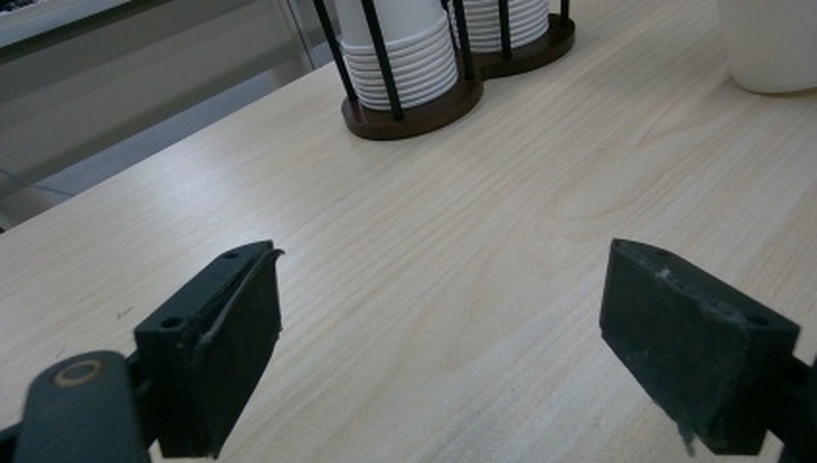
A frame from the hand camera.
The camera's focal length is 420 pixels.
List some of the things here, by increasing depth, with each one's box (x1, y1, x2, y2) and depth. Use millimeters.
white container: [717, 0, 817, 93]; 210 mm
cup holder rack: [314, 0, 576, 141]; 274 mm

